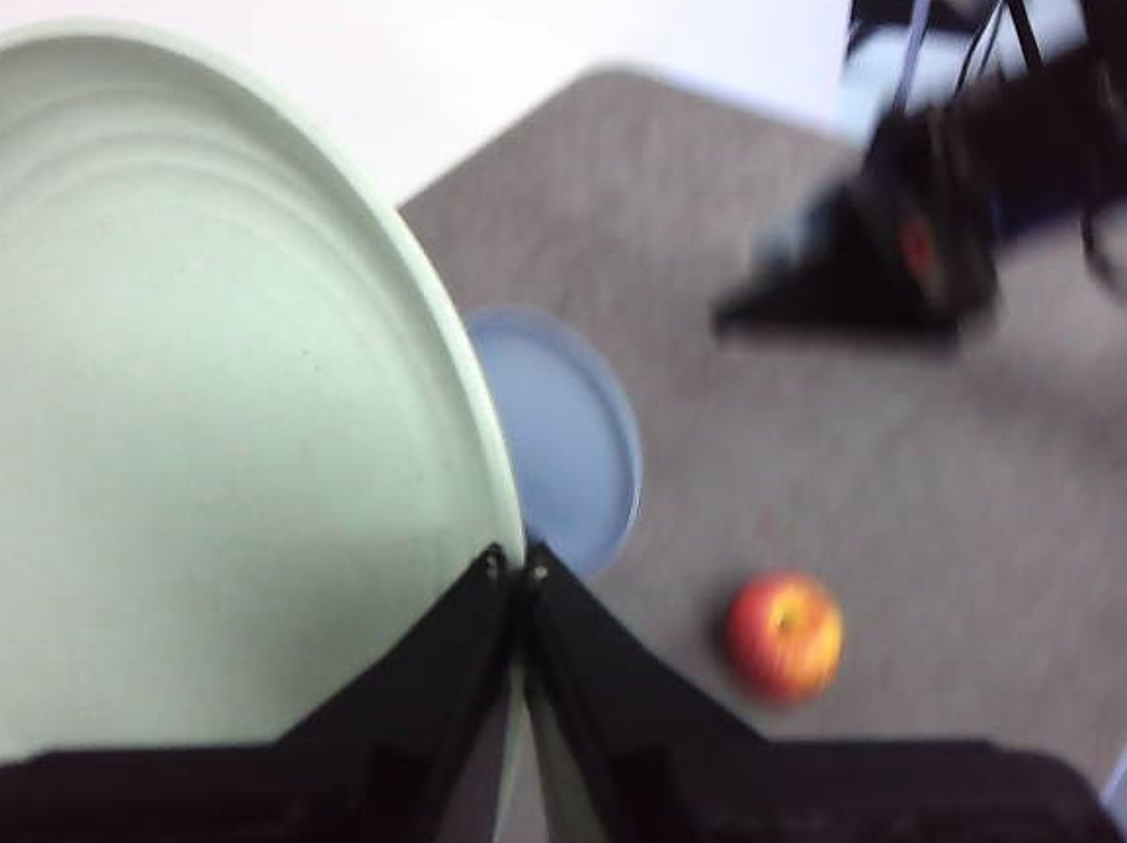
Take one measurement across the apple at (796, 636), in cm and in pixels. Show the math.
Real span: about 7.4 cm
Opposite edges: (725, 636), (842, 636)
Apparent span = 842 - 725 = 117 px
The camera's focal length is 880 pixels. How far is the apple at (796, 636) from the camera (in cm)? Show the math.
Depth = focal length * real span / apparent span = 880 * 7.4 / 117 = 55.7 cm
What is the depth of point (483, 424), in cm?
14.2
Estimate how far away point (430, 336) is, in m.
0.152
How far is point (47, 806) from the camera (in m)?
0.053
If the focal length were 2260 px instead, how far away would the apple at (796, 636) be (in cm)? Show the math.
Depth = focal length * real span / apparent span = 2260 * 7.4 / 117 = 142.9 cm
